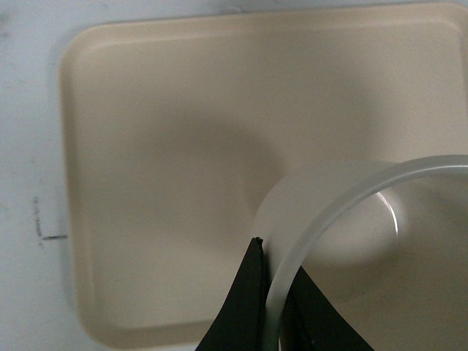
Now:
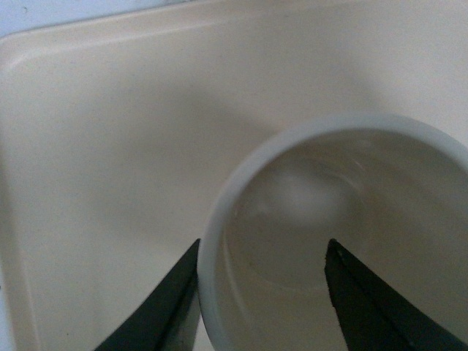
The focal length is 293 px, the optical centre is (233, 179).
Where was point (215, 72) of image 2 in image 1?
[262, 74]
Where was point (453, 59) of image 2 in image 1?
[448, 83]
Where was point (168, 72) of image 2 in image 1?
[224, 70]
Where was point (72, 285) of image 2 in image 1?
[128, 238]
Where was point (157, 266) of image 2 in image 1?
[202, 228]
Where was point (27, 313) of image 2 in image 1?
[87, 259]
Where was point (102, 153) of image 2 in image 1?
[164, 131]
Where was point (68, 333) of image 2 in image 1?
[120, 279]
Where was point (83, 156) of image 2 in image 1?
[148, 131]
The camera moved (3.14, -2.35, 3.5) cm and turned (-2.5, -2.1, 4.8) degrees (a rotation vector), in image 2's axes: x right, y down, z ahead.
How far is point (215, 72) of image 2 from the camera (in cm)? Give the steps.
Same point in image 1: (262, 74)
Lens distortion: small
Without the rotation = (262, 74) rotated by (2.5, 2.1, -4.8) degrees = (264, 56)
Parallax in x = 264 - 215 = 49 px
Pixels from centre = 264 - 233 = 31 px
Depth = (focal length * move right - pixels from centre * move ahead) / parallax = (293 * 3.14 - 31 * 3.5) / 49 = (920.02 - 108.5) / 49 = 811.52 / 49 = 16.6 cm
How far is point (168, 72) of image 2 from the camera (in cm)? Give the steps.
Same point in image 1: (224, 70)
Lens distortion: small
Without the rotation = (224, 70) rotated by (2.5, 2.1, -4.8) degrees = (225, 56)
Parallax in x = 225 - 168 = 57 px
Pixels from centre = 225 - 233 = -8 px
Depth = (focal length * move right - pixels from centre * move ahead) / parallax = (293 * 3.14 - (-8) * 3.5) / 57 = (920.02 - (-28)) / 57 = 948.02 / 57 = 16.6 cm
